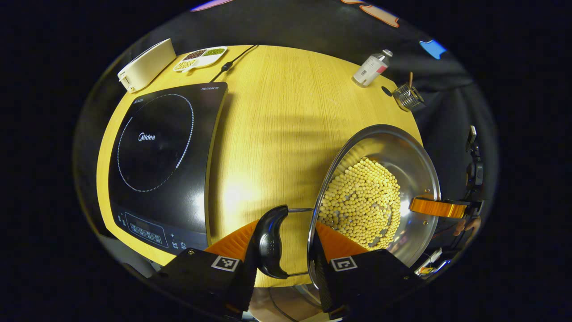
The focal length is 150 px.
the depth at the yellow wooden table @ column 277, row 134?
18.7 centimetres
Is it the case that the surface at column 279, row 72 lies farther from the camera than the surface at column 275, row 146? True or false?
True
Work out how far the surface at column 275, row 193 is from the yellow wooden table @ column 277, row 134.
8.7 centimetres
Of the surface at column 294, row 260 and the surface at column 265, row 103, which one is farther from the camera?
The surface at column 265, row 103
How far does the surface at column 356, row 182 sit from the surface at column 279, row 72?
25.9 centimetres
How far is the surface at column 356, row 182 from me, looking through this camera?
18.4 centimetres
Which object lies further away from the lens, the surface at column 275, row 193 or the surface at column 259, row 239?
The surface at column 275, row 193
What is the true 3D distance from the surface at column 259, row 239 to the surface at column 265, row 103?
20.1 centimetres
